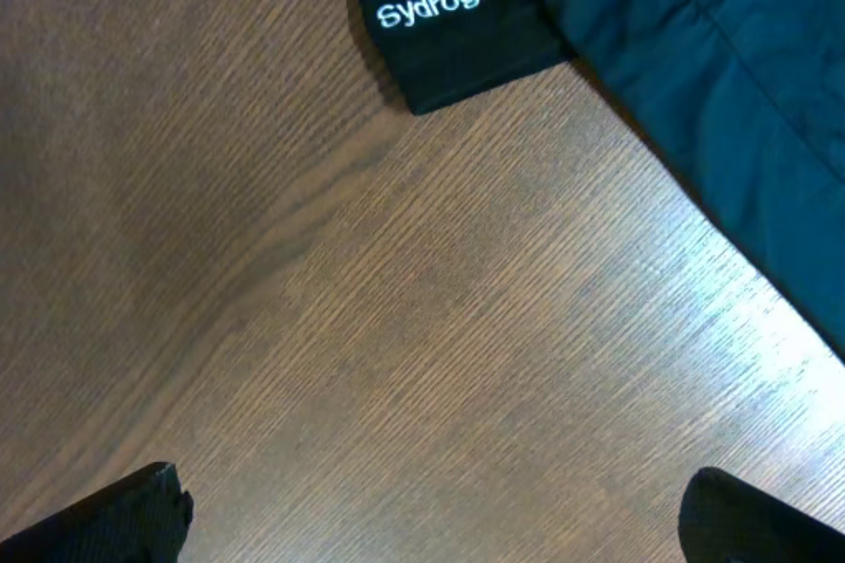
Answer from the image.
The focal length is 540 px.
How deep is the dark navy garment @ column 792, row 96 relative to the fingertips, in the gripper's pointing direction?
15.6 centimetres
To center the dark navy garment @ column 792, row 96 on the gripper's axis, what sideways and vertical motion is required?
right by 14.3 centimetres / up by 5.5 centimetres
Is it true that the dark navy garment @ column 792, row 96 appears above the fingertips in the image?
yes
